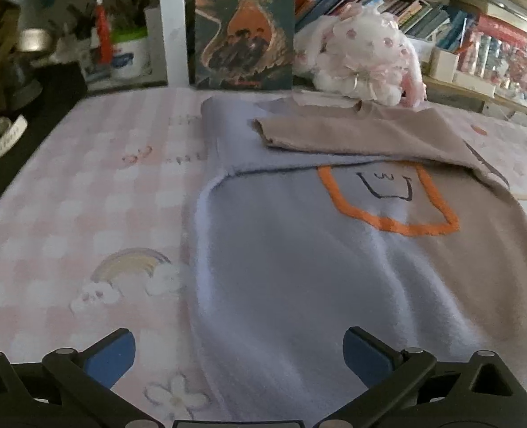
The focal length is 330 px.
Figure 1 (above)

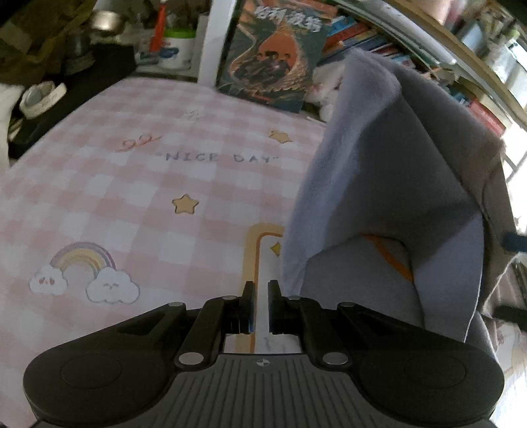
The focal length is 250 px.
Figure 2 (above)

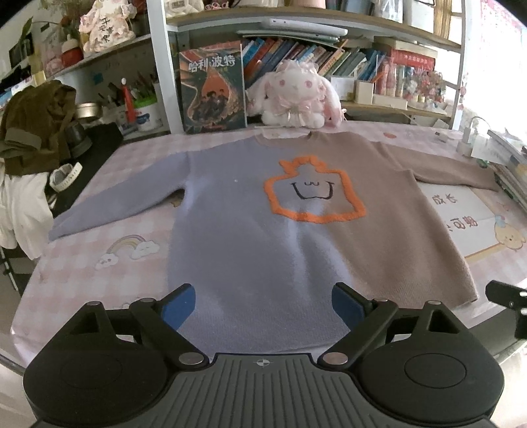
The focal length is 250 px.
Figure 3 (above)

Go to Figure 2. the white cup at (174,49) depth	416mm
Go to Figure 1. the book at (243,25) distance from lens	482mm
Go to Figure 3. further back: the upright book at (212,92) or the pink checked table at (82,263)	The upright book
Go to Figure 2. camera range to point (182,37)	402mm
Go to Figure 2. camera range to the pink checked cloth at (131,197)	211mm
